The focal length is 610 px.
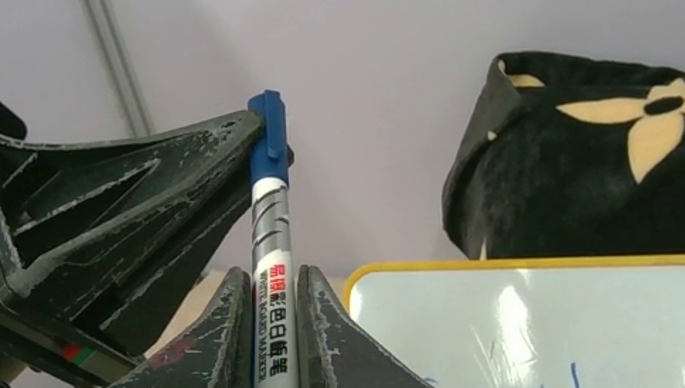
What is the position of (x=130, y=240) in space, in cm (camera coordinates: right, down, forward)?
(-6.0, 1.3, 17.0)

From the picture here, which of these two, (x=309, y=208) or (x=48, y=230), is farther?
(x=309, y=208)

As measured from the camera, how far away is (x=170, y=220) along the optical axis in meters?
0.17

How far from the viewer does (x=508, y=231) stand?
57.0 cm

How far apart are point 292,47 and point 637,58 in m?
0.40

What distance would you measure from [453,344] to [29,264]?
29.6 centimetres

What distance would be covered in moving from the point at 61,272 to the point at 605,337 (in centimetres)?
32.1

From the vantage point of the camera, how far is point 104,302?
0.18m

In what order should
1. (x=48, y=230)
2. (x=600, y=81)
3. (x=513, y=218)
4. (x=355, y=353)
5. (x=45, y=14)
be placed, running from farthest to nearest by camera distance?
1. (x=45, y=14)
2. (x=600, y=81)
3. (x=513, y=218)
4. (x=48, y=230)
5. (x=355, y=353)

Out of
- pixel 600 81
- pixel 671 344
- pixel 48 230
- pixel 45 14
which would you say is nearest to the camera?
pixel 48 230

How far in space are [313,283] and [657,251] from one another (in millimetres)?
450

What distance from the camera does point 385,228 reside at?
2.867 ft

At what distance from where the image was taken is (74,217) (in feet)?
0.59

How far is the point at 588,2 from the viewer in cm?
66.0

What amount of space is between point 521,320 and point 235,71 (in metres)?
0.58

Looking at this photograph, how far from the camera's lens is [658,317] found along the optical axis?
1.202ft

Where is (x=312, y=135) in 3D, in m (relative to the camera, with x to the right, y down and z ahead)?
(-0.044, -0.081, 0.851)

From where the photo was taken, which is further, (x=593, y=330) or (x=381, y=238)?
(x=381, y=238)

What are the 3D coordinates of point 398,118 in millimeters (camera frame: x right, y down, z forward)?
(70, -97, 793)

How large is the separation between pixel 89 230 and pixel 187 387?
124 millimetres

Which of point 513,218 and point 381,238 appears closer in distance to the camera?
point 513,218

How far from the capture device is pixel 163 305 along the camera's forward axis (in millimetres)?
189

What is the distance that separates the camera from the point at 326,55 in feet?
2.59
